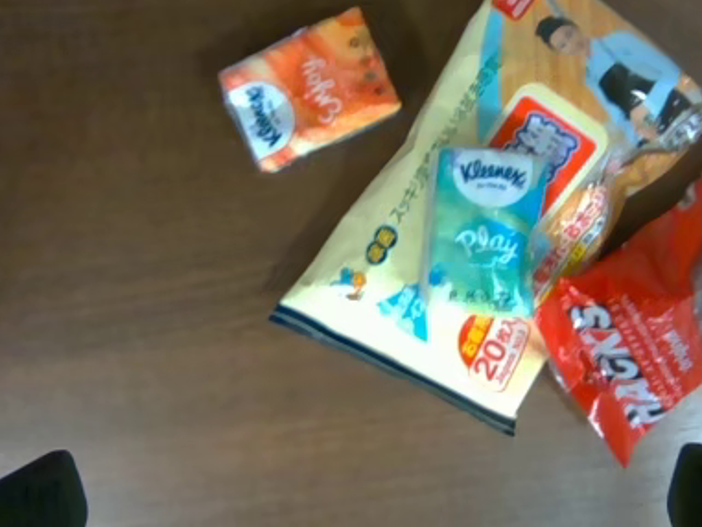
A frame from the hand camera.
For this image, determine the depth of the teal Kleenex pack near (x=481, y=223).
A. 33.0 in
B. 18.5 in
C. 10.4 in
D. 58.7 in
C. 10.4 in
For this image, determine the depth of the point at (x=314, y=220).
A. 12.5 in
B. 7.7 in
A. 12.5 in
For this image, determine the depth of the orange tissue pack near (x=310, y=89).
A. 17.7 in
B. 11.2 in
B. 11.2 in
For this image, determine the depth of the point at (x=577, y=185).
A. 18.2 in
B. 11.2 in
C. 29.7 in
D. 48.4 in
B. 11.2 in
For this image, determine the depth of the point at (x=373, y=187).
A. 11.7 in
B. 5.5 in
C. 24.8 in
A. 11.7 in
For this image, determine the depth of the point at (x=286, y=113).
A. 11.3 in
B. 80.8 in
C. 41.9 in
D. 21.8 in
A. 11.3 in
